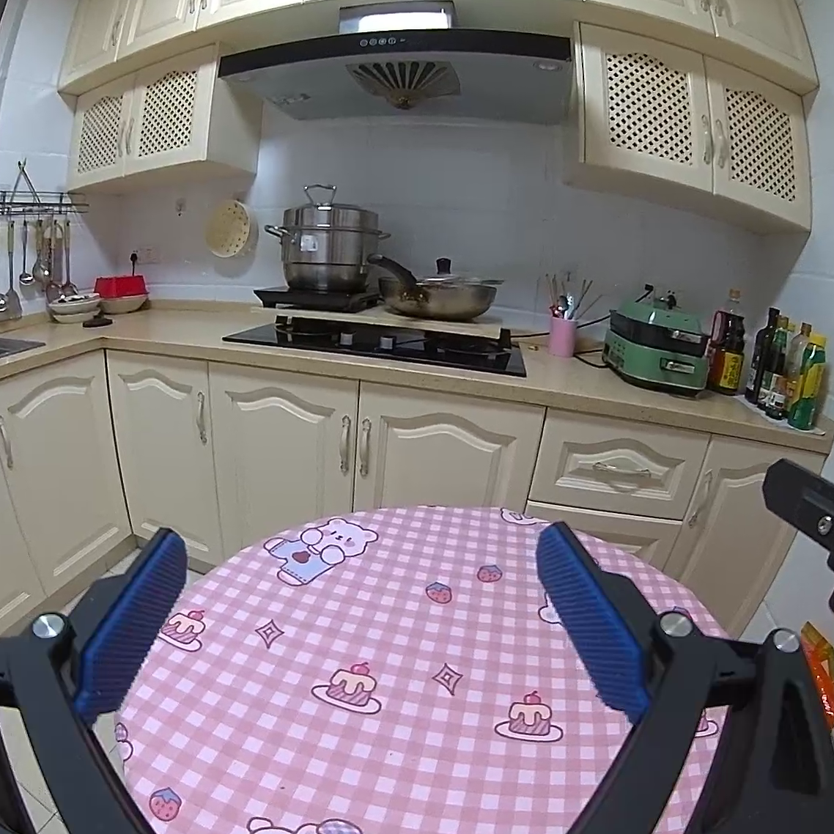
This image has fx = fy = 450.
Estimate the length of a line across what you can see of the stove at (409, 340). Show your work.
Physical size ≈ 71.6 cm
Endpoints: (271, 324), (521, 354)
Size in pixels = √((521 − 271)² + (354 − 324)²) = 252 px
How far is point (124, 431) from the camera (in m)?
1.27
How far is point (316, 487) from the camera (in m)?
1.10
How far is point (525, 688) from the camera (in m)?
0.30
